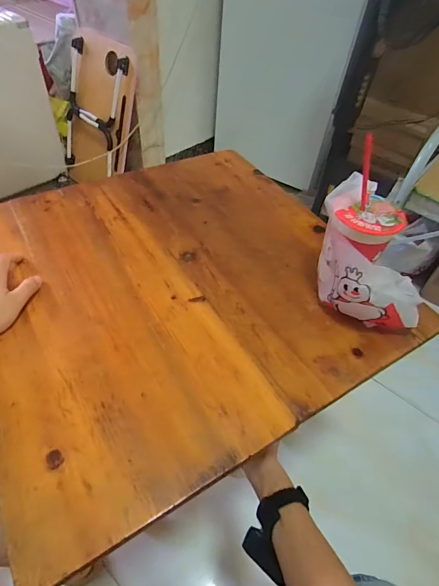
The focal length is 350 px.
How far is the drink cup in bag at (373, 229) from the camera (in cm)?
46.7
